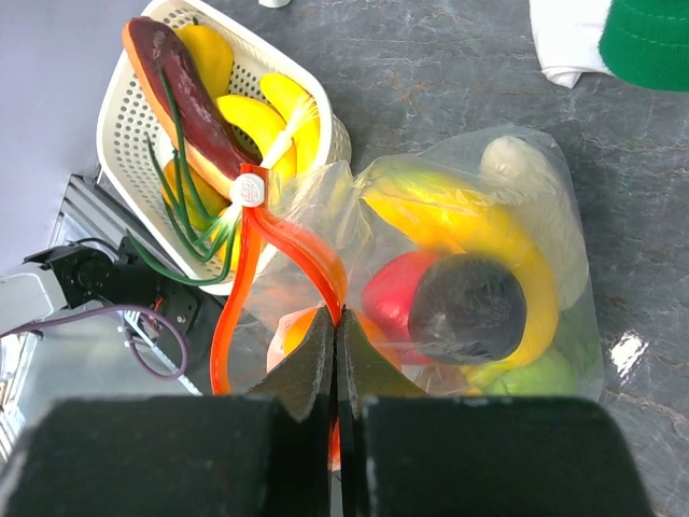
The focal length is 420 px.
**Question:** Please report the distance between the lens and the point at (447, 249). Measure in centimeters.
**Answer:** About 22.3 cm.

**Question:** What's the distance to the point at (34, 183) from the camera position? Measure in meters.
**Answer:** Roughly 0.717 m.

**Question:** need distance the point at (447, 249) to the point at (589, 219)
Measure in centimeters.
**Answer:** Just about 18.2 cm.

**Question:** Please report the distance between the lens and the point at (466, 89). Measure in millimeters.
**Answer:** The point at (466, 89) sits about 389 mm away.

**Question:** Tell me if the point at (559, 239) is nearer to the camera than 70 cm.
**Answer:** yep

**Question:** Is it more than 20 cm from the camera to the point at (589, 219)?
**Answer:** yep

